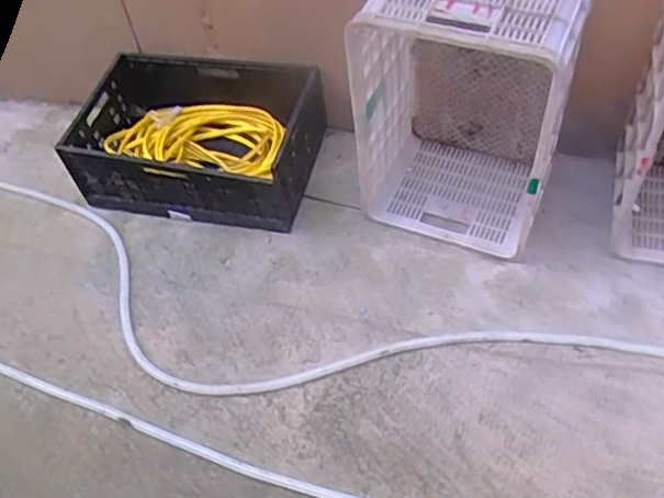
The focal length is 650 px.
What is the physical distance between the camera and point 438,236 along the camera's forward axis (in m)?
1.729

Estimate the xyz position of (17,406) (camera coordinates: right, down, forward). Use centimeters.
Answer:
(-70.8, 35.4, 147.1)

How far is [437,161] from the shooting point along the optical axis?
1761mm

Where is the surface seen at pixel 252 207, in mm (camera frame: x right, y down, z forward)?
(-202, -105, 1673)

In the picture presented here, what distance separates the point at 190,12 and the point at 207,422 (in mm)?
1027

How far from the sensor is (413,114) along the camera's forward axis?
1.782 m

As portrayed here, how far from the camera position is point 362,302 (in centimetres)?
160.6

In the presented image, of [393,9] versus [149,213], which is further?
[149,213]

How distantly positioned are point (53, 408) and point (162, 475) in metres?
0.310

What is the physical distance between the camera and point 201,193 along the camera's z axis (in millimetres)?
1661

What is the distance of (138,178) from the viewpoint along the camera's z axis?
1682 mm

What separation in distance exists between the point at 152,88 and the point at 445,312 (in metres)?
1.070

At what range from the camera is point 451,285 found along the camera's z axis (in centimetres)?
154.3

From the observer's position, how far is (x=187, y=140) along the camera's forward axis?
1892mm

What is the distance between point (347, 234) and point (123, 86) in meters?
0.788

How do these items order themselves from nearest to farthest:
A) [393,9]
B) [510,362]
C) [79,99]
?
[393,9] < [510,362] < [79,99]

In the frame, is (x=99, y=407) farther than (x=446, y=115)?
No

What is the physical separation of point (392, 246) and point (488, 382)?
0.461 metres

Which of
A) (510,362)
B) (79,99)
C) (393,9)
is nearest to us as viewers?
(393,9)

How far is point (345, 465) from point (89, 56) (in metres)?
1.342

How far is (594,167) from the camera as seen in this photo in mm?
1517

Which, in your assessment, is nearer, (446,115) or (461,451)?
(461,451)

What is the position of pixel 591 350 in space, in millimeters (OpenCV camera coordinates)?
(574, 225, 1449)
